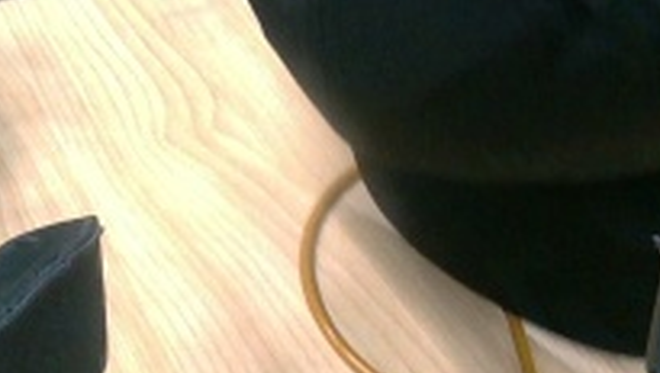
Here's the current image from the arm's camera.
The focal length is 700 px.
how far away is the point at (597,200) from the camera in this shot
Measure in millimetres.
221 mm
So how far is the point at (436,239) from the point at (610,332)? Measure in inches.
2.8 in
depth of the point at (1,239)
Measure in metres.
0.300 m
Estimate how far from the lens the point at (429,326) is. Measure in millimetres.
269 mm
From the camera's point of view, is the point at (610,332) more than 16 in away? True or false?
false
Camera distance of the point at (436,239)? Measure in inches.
10.9 in
